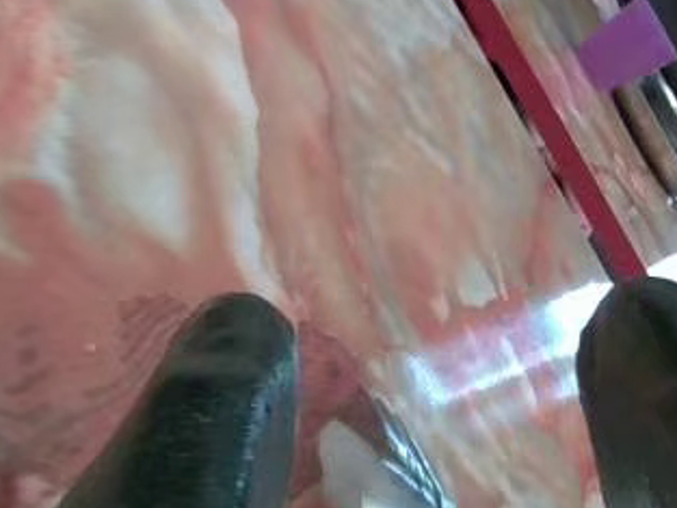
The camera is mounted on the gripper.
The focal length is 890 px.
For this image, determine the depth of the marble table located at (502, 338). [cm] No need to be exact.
29 cm.

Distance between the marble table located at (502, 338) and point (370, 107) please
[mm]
87 mm.

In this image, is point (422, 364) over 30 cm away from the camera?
No.

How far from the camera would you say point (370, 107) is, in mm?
287 mm.

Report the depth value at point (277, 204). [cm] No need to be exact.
21 cm.

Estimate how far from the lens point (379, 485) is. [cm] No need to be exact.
18 cm.

